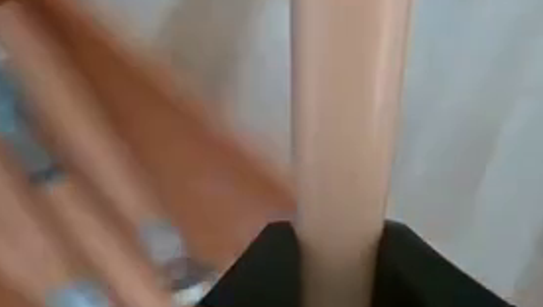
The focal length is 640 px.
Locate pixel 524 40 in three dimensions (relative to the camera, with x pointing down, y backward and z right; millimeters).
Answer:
(-57, -321, 128)

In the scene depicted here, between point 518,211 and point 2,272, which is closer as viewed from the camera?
point 2,272

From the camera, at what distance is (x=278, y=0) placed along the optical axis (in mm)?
293

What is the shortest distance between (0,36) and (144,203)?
0.314 ft

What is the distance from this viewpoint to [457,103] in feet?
1.05

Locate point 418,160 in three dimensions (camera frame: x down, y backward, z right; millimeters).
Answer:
(3, -322, 74)

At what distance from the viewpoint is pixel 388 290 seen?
0.286 ft

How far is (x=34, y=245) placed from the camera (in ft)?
0.94

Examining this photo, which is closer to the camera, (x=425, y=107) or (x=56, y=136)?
(x=56, y=136)

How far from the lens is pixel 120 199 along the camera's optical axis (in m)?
0.29

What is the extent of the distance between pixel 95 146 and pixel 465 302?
0.23 m

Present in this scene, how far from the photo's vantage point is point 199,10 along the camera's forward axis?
287 millimetres

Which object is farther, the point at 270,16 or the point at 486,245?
the point at 486,245

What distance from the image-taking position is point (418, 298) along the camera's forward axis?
77 millimetres

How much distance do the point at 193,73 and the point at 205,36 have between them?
1.8cm

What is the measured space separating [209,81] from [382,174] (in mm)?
207

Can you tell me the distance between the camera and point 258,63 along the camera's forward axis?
297 mm

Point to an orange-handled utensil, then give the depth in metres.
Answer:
(339,20), 0.087 metres
